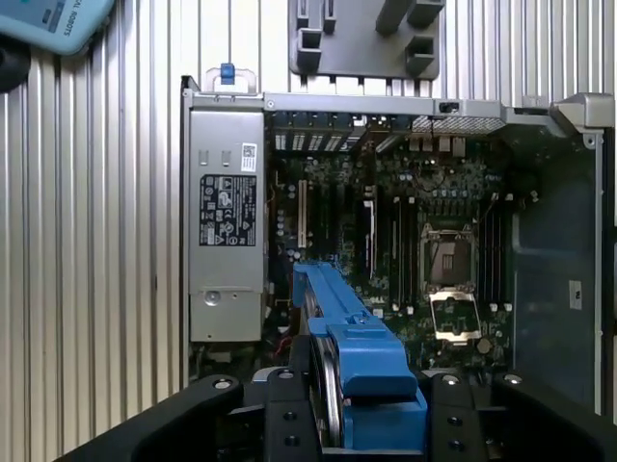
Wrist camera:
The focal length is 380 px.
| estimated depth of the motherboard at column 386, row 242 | 50.2 cm |
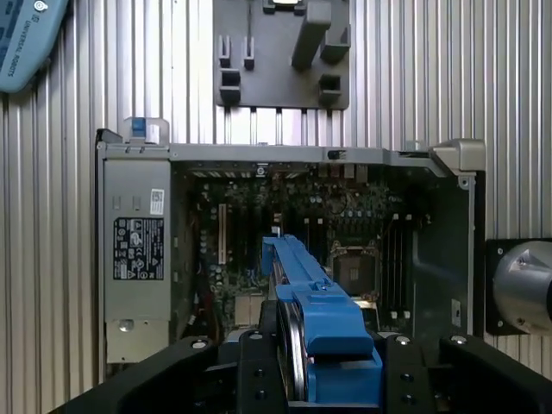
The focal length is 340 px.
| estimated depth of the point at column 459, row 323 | 40.6 cm |
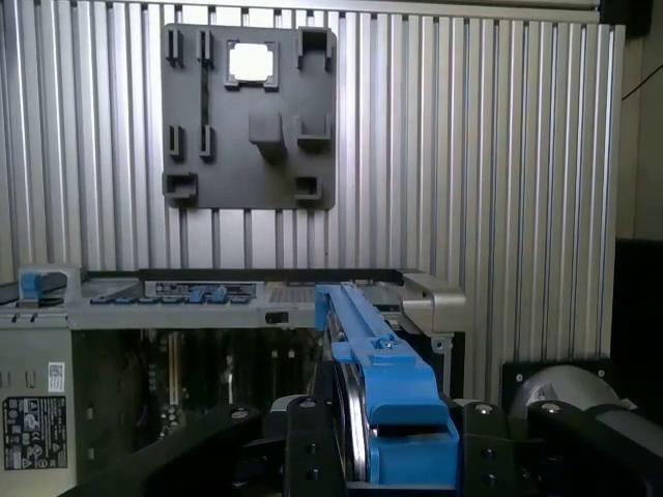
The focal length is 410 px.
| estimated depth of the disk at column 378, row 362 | 12.1 cm |
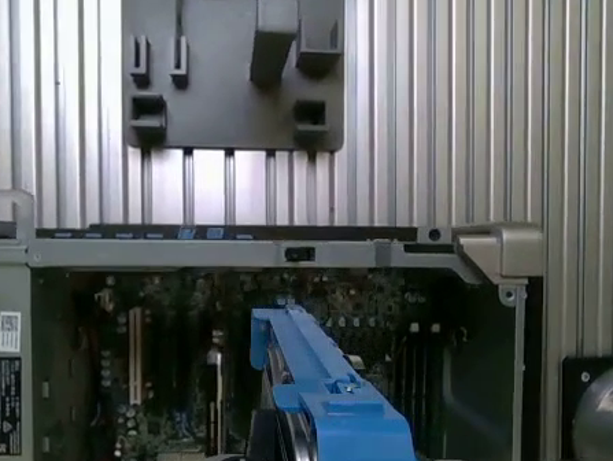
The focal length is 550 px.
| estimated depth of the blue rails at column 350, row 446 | 11.2 cm |
